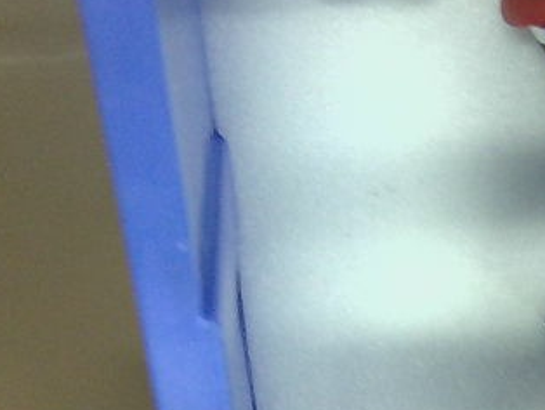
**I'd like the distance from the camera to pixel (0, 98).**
The range from the camera to pixel (0, 98) is 0.271 m.

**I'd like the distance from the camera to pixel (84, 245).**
The range from the camera to pixel (84, 245) is 0.300 m.

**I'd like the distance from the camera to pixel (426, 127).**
The range from the camera to pixel (426, 127) is 0.259 m.

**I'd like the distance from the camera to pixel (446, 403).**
The range from the camera to pixel (446, 403) is 0.307 m.

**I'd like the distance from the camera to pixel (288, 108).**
The range from the camera to pixel (288, 108) is 0.255 m.

